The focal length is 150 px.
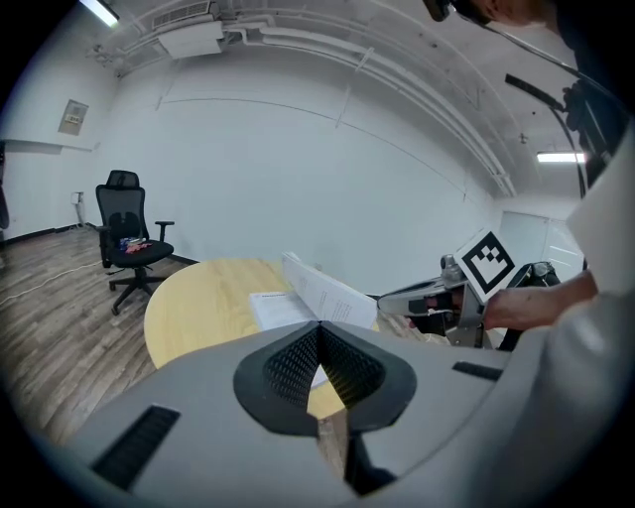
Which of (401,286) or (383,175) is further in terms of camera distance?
(401,286)

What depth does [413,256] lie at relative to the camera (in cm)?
206.6

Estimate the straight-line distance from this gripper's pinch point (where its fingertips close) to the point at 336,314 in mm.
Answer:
170

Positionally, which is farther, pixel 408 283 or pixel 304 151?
pixel 408 283

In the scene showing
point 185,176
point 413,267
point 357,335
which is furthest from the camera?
point 413,267

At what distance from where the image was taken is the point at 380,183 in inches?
67.29

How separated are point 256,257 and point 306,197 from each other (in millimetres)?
910

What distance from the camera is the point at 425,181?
70.64 inches

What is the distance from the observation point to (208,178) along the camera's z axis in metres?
1.40

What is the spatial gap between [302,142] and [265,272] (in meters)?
1.61

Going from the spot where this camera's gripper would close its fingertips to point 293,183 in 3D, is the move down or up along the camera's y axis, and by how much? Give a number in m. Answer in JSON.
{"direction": "up", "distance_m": 0.821}

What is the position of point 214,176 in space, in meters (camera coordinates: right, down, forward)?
(-1.165, -0.865, 1.403)

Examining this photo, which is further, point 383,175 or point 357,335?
point 383,175

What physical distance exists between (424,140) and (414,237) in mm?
1497

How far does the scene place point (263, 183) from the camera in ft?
4.97

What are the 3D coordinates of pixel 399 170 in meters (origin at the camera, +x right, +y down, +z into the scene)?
(1.082, -1.088, 1.700)

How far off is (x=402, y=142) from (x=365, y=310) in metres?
2.36

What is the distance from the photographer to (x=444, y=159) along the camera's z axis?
5.767 ft

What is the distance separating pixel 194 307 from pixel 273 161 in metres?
1.67

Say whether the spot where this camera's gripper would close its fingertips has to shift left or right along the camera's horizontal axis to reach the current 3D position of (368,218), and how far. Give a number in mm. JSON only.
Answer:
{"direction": "right", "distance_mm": 632}

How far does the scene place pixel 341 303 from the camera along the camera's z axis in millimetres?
260

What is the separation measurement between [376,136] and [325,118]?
2.191ft

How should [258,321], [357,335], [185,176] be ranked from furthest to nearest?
[185,176] → [258,321] → [357,335]

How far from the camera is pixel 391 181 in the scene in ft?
5.65

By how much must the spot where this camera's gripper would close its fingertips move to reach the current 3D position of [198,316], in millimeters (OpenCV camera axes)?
(-245, 75, 132)

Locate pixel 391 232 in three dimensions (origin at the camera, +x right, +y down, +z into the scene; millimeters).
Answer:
(1000, -264, 1904)

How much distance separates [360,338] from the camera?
0.08m
